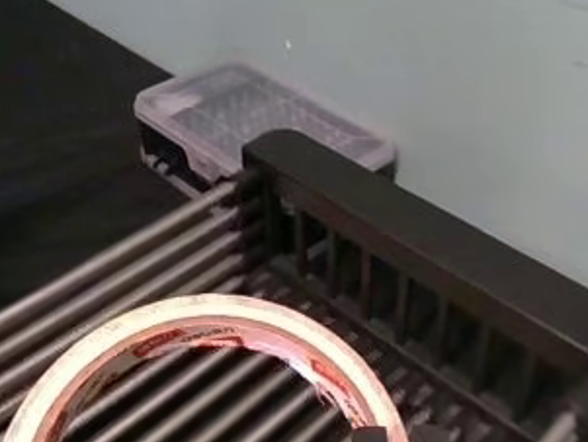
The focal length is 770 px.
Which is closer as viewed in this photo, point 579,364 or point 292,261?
point 579,364

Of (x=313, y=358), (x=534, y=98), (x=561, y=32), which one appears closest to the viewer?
(x=313, y=358)

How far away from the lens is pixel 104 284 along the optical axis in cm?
36.1

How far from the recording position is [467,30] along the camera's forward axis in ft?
1.272

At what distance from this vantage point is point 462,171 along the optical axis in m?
0.436

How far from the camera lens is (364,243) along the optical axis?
1.162ft

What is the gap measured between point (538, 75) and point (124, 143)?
0.314 metres

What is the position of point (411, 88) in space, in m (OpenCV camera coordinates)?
(0.068, -0.076, 0.439)

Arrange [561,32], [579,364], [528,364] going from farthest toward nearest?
[561,32], [528,364], [579,364]

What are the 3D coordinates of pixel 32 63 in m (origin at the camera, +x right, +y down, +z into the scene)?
(-0.220, -0.134, 0.673)

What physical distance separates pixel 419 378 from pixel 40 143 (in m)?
0.342

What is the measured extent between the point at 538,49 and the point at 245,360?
0.208 metres

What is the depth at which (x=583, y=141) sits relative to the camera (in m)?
0.361

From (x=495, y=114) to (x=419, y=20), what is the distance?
0.218ft

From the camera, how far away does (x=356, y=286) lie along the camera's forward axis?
40.4 cm

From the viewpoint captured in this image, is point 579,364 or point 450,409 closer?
point 579,364

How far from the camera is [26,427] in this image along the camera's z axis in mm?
185

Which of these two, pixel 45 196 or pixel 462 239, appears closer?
pixel 462 239

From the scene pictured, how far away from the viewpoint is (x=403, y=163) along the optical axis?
0.475 metres

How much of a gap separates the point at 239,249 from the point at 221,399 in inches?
3.32

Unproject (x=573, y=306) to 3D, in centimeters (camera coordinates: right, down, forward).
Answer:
(11.1, 3.4, 29.7)

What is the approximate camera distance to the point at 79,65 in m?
0.668

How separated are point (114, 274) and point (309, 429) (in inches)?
4.49
